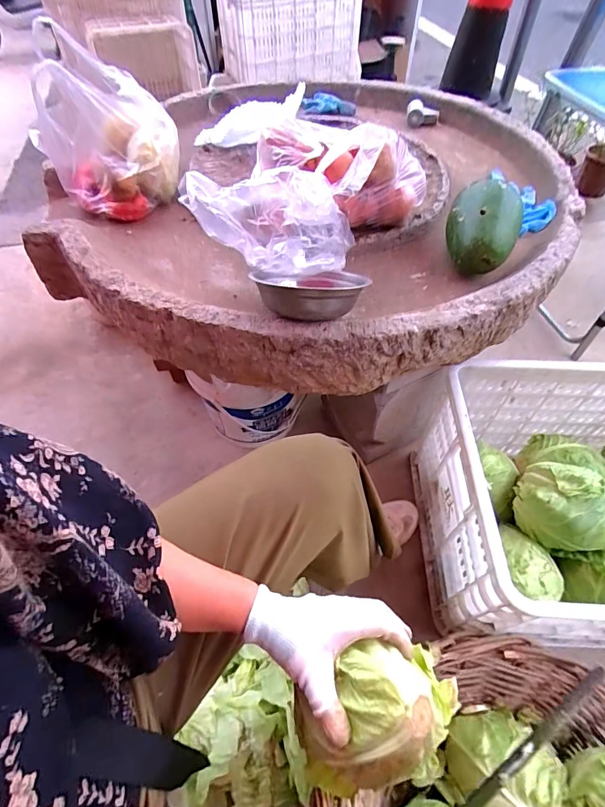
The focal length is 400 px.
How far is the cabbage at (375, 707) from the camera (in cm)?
35.2
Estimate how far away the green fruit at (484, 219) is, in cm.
65.6
